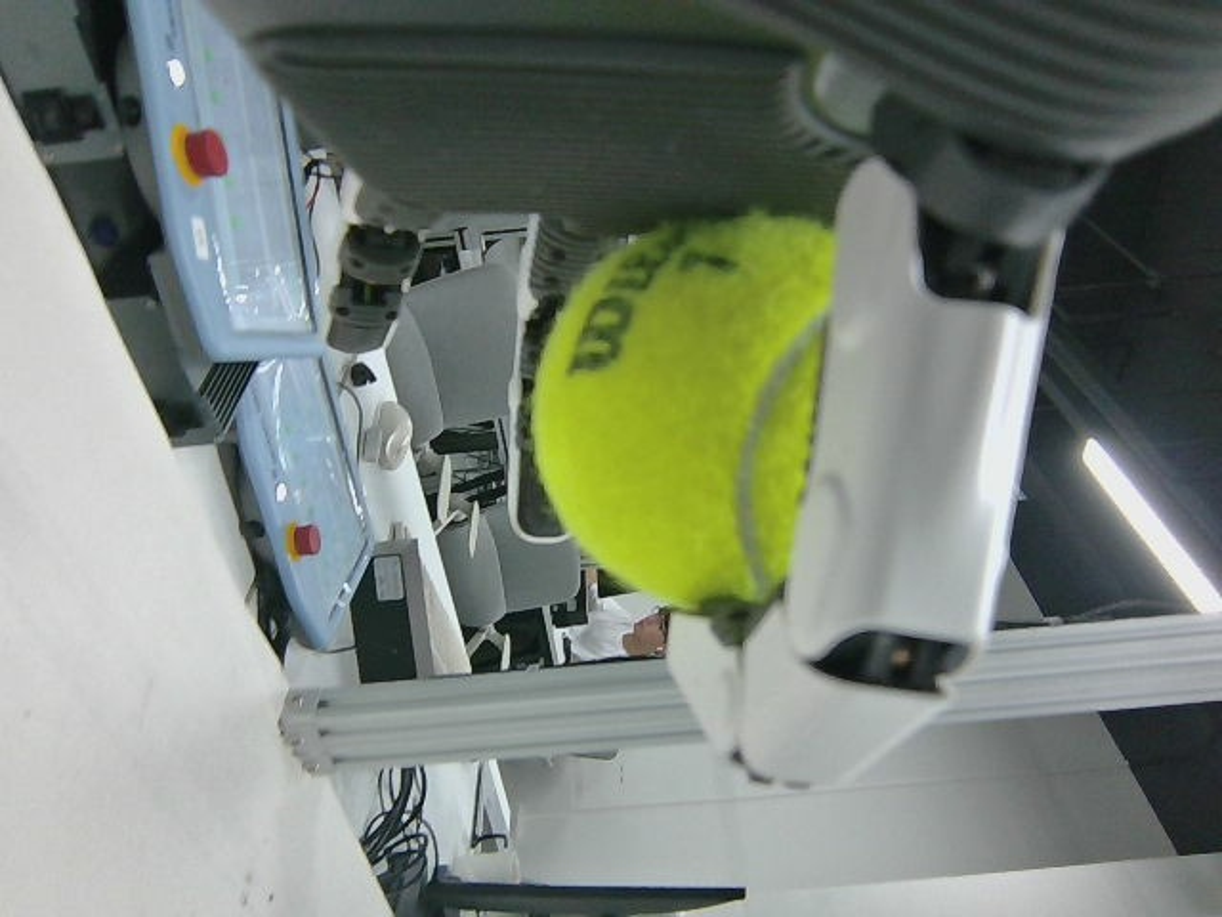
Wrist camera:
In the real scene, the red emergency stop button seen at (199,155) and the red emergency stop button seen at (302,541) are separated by 37.7cm, point to point.
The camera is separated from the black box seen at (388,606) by 103.8cm.
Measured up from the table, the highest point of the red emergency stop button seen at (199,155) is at 2.6cm.
